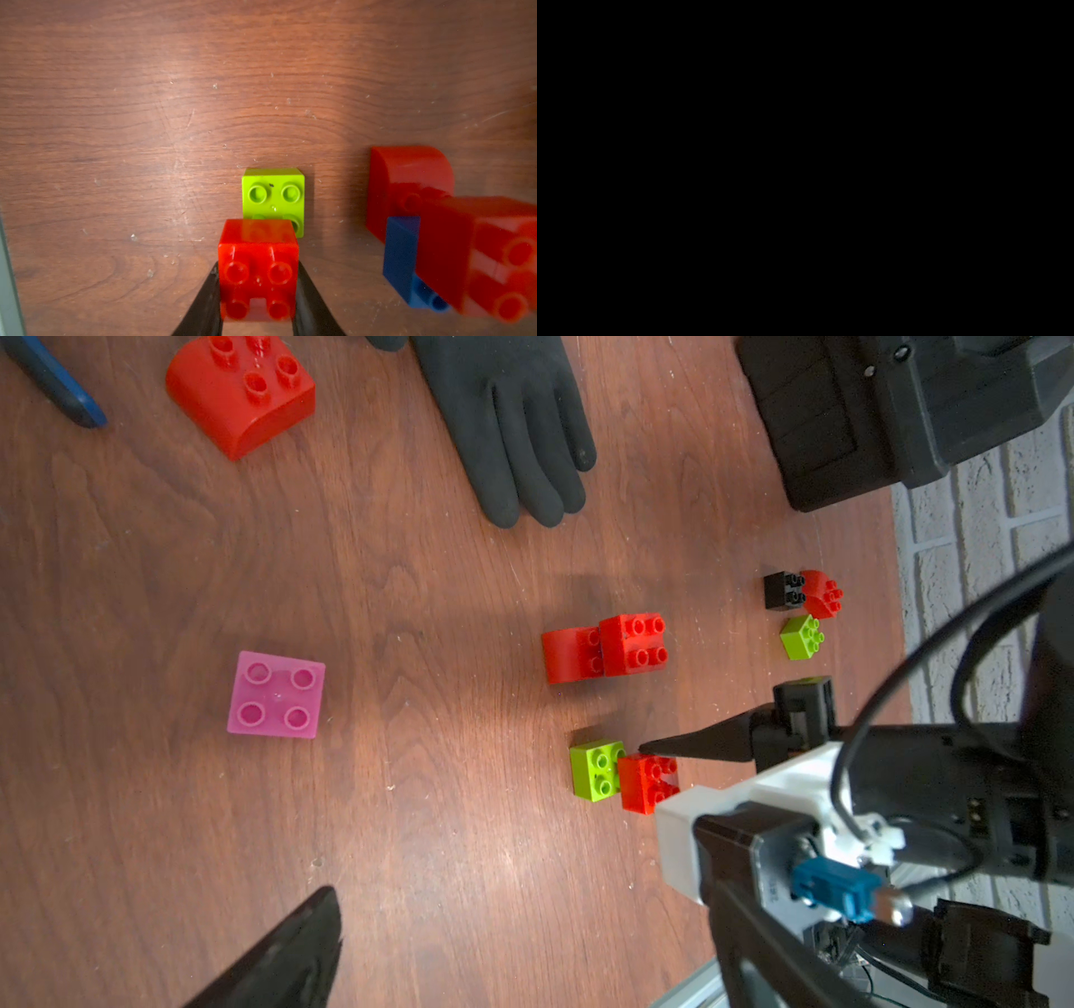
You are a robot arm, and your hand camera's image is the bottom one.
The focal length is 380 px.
Q: Which object, the rounded red brick at <241, 390> or the spot at <746, 396>, has more distance to the camera?
A: The spot at <746, 396>.
Q: Tell me the distance from the camera to the spot at <619, 869>. (Unit: inches)
A: 10.8 inches.
Q: Report the depth value at the lime green brick at <802, 637>. (Unit: inches)
A: 15.3 inches.
Q: How far from the camera would you say the pink brick at <275, 694> is? (Unit: inches)
A: 6.3 inches.
Q: Which one's nearer, the spot at <886, 476> or the spot at <432, 557>?
A: The spot at <432, 557>.
Q: Give me the range from the camera to the spot at <164, 414>. (Unit: inches)
A: 6.3 inches.
Q: Next, the distance between the rounded red brick at <241, 390> and the lime green brick at <802, 637>. (Unit: inches)
A: 18.5 inches.
Q: Who's farther from the camera here, the spot at <792, 434> or the spot at <852, 531>?
A: The spot at <852, 531>.
